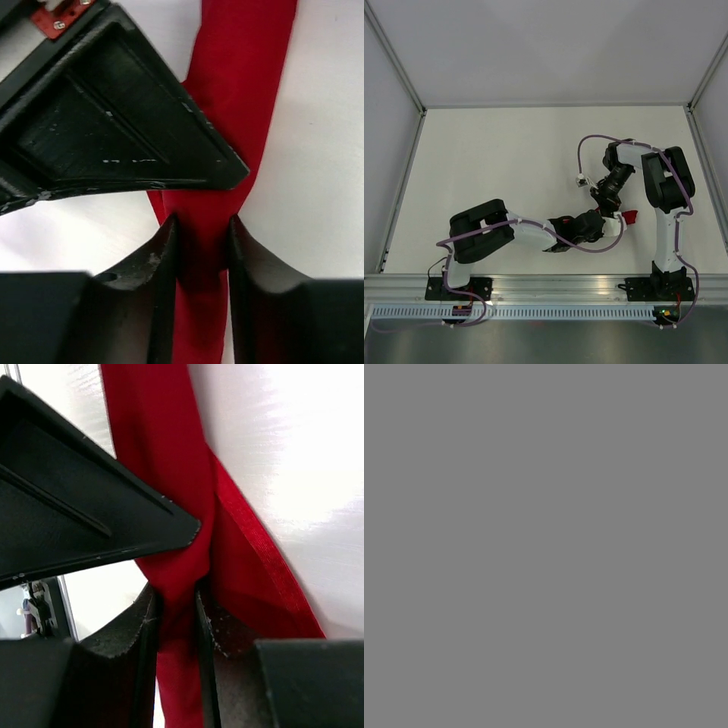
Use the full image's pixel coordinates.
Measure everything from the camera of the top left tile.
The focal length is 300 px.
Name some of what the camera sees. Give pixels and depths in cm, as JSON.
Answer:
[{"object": "black wedge", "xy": [110, 128], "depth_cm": 10.2}, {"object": "napkin", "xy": [241, 84], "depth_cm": 13.5}, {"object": "table", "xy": [362, 152], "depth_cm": 12.0}]

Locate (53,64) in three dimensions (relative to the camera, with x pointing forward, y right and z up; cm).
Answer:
(8.7, -3.6, 3.3)

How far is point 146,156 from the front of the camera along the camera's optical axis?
0.359ft

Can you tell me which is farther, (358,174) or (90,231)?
(90,231)

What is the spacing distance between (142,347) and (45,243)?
18.4cm

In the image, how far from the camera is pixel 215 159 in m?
0.117

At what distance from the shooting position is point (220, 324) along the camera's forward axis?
0.500ft

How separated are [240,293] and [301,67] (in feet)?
0.338

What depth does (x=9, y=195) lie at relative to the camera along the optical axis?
0.096 metres

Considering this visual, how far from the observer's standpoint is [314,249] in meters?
0.130

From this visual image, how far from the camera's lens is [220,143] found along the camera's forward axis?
115mm

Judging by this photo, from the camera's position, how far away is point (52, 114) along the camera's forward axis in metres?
0.095

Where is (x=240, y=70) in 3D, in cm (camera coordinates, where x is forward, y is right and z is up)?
(13.5, 2.7, 5.1)

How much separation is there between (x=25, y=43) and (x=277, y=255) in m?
0.125

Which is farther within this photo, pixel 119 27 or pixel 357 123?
pixel 357 123

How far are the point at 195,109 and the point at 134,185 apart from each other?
0.035 m

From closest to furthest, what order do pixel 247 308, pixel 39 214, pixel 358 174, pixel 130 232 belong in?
pixel 247 308
pixel 358 174
pixel 130 232
pixel 39 214

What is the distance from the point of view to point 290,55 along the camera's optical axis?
0.441ft
